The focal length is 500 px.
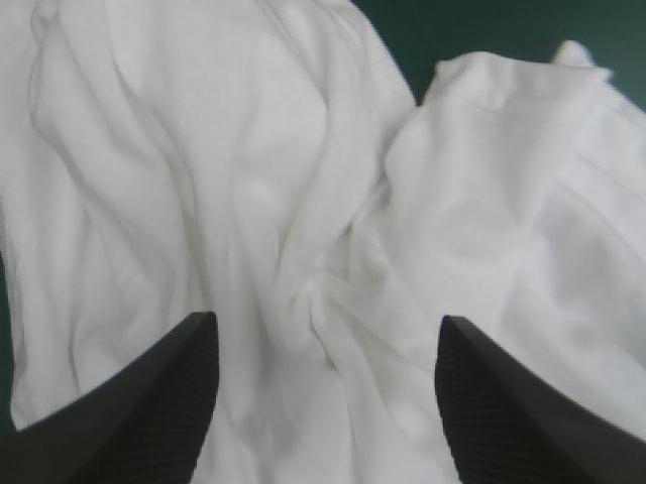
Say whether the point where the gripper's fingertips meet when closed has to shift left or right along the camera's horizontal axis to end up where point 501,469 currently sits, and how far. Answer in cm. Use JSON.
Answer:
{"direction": "right", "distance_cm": 2.8}

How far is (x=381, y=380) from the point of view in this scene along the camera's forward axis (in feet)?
0.608

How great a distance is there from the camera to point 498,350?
0.101 meters

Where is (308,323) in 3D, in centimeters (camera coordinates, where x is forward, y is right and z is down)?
(19.6, -0.5, 4.1)

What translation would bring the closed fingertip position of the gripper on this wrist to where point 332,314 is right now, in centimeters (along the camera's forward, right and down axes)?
(7.4, 0.3, 0.6)

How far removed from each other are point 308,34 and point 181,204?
0.086m

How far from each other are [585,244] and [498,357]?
0.329 ft

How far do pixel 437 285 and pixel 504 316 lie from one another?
2.6cm

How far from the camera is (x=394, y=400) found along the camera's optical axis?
183 millimetres

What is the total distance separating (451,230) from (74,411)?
0.458 feet

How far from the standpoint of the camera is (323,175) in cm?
19.6

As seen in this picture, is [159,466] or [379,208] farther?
[379,208]

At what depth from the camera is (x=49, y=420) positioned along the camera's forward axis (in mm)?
74

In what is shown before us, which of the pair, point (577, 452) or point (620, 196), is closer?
point (577, 452)

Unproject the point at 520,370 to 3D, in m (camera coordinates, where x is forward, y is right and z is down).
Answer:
(0.093, 0.036, 0.028)

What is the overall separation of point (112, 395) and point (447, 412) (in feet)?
0.232

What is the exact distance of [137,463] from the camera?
7.4cm

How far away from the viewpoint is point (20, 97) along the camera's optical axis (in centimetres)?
22.5

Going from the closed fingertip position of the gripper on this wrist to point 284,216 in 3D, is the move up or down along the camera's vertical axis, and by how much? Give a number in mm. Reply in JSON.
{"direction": "up", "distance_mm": 33}

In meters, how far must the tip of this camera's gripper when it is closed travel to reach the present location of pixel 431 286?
0.075

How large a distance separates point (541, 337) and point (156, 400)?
14.3 cm

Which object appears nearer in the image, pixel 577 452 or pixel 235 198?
pixel 577 452

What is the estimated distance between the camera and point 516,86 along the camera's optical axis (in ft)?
0.612

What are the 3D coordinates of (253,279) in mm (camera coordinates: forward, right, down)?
(195, -27, 24)

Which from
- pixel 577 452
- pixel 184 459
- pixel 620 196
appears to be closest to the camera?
pixel 577 452

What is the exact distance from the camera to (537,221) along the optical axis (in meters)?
0.181

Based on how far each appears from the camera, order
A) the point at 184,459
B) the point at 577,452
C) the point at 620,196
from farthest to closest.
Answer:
the point at 620,196, the point at 184,459, the point at 577,452
